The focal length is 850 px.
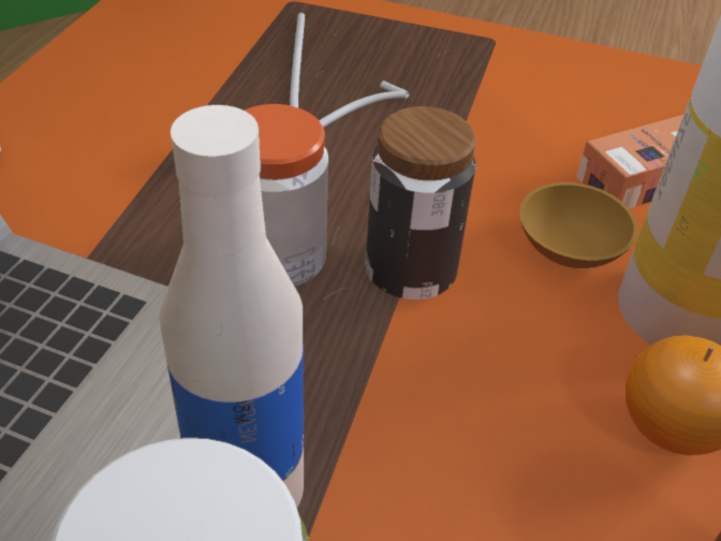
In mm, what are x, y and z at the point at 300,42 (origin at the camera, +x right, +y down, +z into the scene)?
(-54, -208, 776)

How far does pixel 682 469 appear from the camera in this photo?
1.561 feet

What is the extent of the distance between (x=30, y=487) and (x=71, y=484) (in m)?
0.020

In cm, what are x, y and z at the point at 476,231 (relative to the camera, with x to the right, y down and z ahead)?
(8.4, -2.8, 61.1)

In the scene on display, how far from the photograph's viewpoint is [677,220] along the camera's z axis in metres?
0.483

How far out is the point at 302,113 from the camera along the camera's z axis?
1.704 feet

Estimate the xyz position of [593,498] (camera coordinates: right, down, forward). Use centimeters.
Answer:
(12.6, 12.3, 46.0)

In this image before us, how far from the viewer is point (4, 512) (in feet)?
1.396

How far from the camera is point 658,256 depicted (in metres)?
0.507

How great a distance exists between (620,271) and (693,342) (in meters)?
0.130

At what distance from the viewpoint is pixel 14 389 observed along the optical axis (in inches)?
18.83

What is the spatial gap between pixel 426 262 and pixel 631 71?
0.369 m

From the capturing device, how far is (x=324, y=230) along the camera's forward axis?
1.800ft

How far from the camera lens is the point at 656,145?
2.084ft

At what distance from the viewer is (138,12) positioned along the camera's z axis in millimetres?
815
